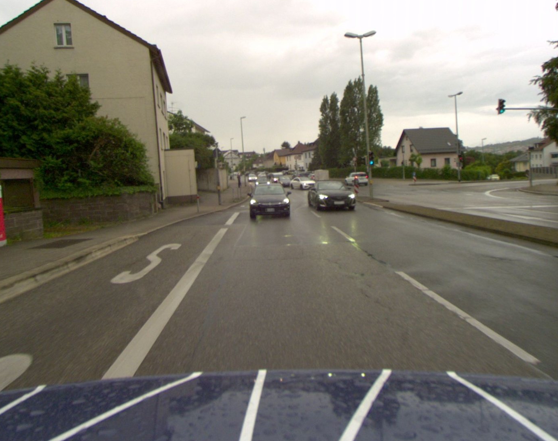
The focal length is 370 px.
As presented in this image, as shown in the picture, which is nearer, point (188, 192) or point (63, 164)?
point (63, 164)

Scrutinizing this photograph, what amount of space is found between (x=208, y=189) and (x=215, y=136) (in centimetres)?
777

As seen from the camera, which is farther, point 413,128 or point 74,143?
point 413,128

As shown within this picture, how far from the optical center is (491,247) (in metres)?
8.56

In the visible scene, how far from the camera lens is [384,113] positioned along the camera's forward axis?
59.7 metres

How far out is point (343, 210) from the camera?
61.1 feet

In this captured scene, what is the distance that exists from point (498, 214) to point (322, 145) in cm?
5629

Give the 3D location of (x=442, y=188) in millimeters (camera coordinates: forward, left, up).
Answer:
(34103, -14806, 3032)

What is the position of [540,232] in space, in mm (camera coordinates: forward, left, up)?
(9523, -6465, -246)

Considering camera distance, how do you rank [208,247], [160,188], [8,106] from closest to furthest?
[208,247]
[8,106]
[160,188]

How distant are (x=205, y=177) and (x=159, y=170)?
19036 millimetres

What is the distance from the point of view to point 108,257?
347 inches

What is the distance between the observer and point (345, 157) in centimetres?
6298

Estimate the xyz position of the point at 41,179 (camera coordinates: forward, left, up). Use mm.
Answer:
(14795, 9931, 1715)

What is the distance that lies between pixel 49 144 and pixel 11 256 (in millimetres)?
9468

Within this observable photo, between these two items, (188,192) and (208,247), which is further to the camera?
(188,192)

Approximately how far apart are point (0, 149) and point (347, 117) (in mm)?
55234

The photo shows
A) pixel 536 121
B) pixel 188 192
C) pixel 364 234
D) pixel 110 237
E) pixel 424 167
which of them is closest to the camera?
pixel 364 234

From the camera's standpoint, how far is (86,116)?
16.5 m

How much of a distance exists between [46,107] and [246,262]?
1324 centimetres

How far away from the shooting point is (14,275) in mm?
6663

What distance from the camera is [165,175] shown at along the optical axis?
2458 cm

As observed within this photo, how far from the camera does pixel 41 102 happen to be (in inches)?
594
